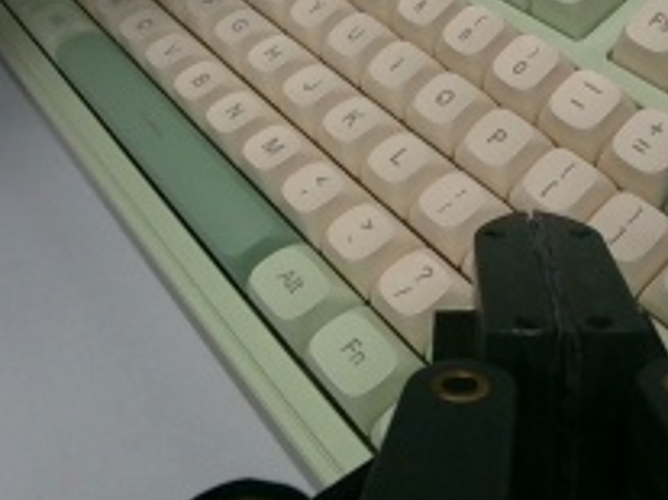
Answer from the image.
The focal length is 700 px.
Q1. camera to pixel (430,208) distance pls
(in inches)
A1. The camera is 6.0 in from pixel (430,208).

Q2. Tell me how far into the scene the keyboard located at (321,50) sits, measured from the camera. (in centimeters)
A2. 19.9 cm.

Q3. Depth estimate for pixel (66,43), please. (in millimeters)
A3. Estimated at 236 mm.

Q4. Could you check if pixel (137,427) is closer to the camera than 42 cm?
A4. Yes

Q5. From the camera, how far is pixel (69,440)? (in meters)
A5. Roughly 0.188 m from the viewpoint.

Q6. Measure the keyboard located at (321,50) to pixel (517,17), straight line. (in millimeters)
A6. Just about 56 mm.

